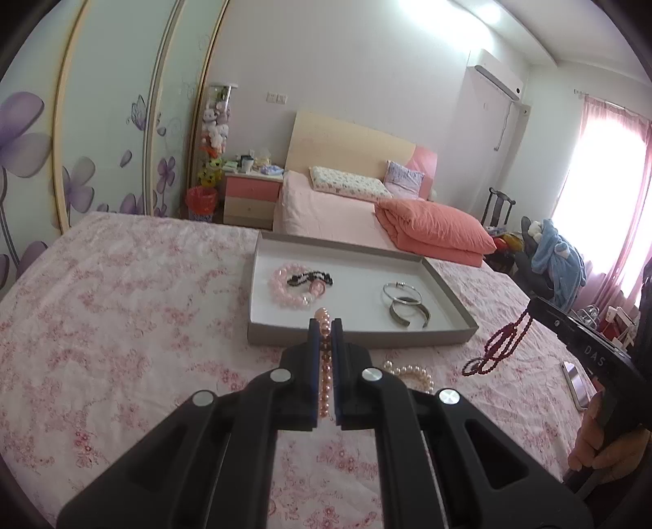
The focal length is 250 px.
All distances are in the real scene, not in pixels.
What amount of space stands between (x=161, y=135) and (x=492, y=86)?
3309 millimetres

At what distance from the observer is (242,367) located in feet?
0.738

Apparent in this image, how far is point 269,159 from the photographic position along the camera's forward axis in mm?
1980

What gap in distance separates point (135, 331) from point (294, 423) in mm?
248

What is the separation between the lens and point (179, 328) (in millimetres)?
238

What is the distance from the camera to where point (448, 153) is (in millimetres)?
2304

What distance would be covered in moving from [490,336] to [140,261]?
1.924 feet

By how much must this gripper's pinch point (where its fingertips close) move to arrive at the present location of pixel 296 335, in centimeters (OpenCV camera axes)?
(-2.9, 3.7, 11.8)

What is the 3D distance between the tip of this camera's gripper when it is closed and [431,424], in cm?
7.9

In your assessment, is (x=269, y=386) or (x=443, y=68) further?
(x=443, y=68)

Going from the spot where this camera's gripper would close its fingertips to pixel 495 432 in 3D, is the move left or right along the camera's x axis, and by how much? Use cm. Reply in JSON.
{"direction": "right", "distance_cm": 4.7}

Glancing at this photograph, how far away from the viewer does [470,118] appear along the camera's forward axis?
6.816ft

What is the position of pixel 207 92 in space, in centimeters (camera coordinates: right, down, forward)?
(-96.9, -142.6, 153.4)

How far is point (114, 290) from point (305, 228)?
41.55 inches

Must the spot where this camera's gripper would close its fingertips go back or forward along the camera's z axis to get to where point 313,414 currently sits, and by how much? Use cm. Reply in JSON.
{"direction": "back", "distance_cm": 6.7}

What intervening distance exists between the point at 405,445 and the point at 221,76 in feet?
7.915

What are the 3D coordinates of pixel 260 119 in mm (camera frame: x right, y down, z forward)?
(-558, -1266, 1854)

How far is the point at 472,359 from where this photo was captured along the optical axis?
30.4 centimetres

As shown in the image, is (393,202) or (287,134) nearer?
(393,202)

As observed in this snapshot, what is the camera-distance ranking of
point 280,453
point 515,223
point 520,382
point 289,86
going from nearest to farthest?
point 280,453 < point 520,382 < point 289,86 < point 515,223

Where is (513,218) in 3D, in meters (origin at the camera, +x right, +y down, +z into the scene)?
(2.224, -0.553, 2.310)

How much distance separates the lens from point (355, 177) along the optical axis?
6.735 ft

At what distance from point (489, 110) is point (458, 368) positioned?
123.70 inches

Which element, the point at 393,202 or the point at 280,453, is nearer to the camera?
the point at 280,453

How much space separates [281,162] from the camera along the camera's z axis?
2.112 metres

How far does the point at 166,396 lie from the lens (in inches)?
6.62

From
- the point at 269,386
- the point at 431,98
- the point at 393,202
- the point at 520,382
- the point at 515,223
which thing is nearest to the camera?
the point at 269,386
